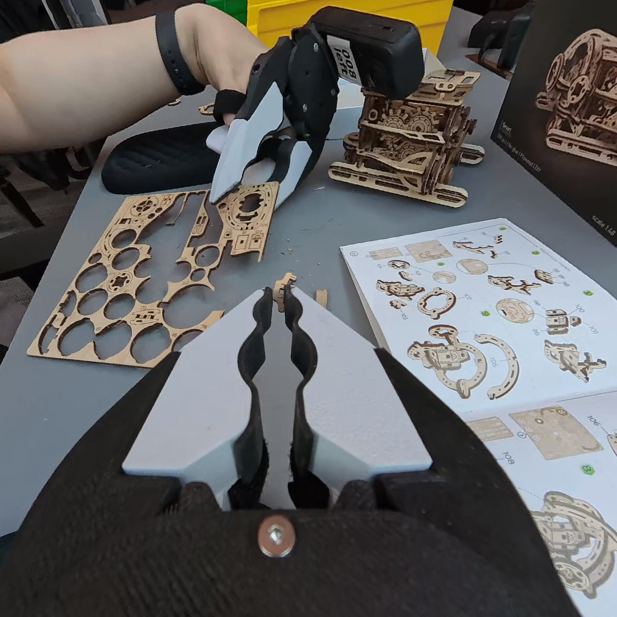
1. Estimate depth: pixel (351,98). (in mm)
Around 486 mm.
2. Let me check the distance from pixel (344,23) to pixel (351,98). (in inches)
About 10.2 in.
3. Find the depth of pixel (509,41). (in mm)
It's roughly 471 mm from the lens.
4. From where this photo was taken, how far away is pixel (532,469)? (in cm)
About 15.5 cm.
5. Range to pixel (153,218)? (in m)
Pixel (153,218) sits about 0.296 m away.
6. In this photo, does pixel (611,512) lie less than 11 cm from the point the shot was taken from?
no
